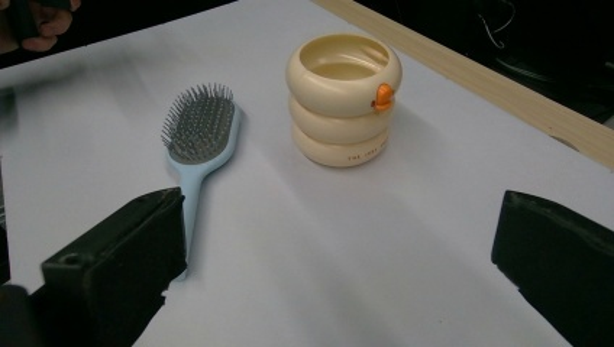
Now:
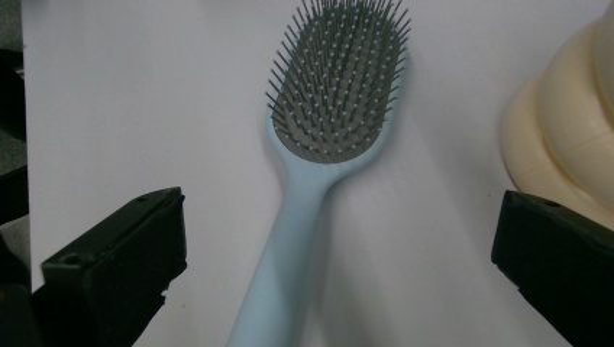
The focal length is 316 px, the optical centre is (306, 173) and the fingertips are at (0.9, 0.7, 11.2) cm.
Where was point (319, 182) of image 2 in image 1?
[197, 173]
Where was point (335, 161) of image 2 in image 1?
[204, 161]
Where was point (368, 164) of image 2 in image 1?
[225, 161]
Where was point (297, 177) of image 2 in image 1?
[184, 174]
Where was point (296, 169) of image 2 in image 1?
[183, 171]
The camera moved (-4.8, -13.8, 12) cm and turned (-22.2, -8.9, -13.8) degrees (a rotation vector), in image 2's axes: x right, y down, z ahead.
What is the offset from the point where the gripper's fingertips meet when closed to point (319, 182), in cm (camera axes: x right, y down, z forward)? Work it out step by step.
Same point in image 1: (197, 173)
Lens distortion: small
Without the rotation = (197, 173) rotated by (22.2, 8.9, 13.8) degrees = (261, 25)
Parallax in y = 25 - 182 = -157 px
Pixels from centre = 25 - 173 = -148 px
Depth = (focal length × move down - pixels from centre × move ahead) / parallax = (316 × (-13.8) - (-148) × 12) / (-157) = (-4360.8 - (-1776)) / (-157) = -2584.8 / (-157) = 16.5 cm
Right of the camera = (x - centre x) × depth / focal length = (319 - 306) × 16.5 / 316 = 0.7 cm
Down from the camera = (y - centre y) × depth / focal length = (182 - 173) × 16.5 / 316 = 0.5 cm
From the fingertips = (right, down, depth) - fingertips = (0.7, 0.5, 16.5) - (0.9, 0.7, 11.2) = (-0.2, -0.2, 5.3) cm
If I closed now, would that point be between the fingertips? no
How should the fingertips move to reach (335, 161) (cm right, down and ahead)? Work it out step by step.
Same point in image 1: (204, 161)
Lens distortion: small
Without the rotation = (204, 161) rotated by (22.2, 8.9, 13.8) degrees = (270, 13)
Parallax in y = 13 - 161 = -148 px
Pixels from centre = 13 - 173 = -160 px
Depth = (focal length × move down - pixels from centre × move ahead) / parallax = (316 × (-13.8) - (-160) × 12) / (-148) = (-4360.8 - (-1920)) / (-148) = -2440.8 / (-148) = 16.5 cm
Right of the camera = (x - centre x) × depth / focal length = (335 - 306) × 16.5 / 316 = 1.5 cm
Down from the camera = (y - centre y) × depth / focal length = (161 - 173) × 16.5 / 316 = -0.6 cm
From the fingertips = (right, down, depth) - fingertips = (1.5, -0.6, 16.5) - (0.9, 0.7, 11.2) = (0.6, -1.3, 5.3) cm
If I closed now, would that point be between the fingertips? no
